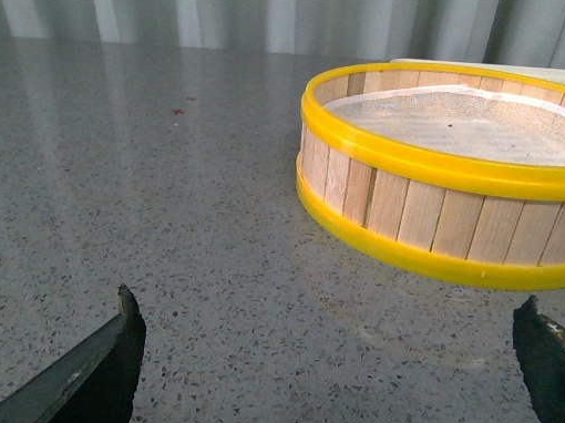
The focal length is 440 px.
the surface at (414, 80) camera range	388 millimeters
the surface at (301, 286) camera range	222 millimeters
the surface at (239, 38) camera range	777 millimeters
the surface at (72, 327) camera range	190 millimeters
the surface at (536, 327) camera range	90 millimeters
the surface at (394, 342) camera range	190 millimeters
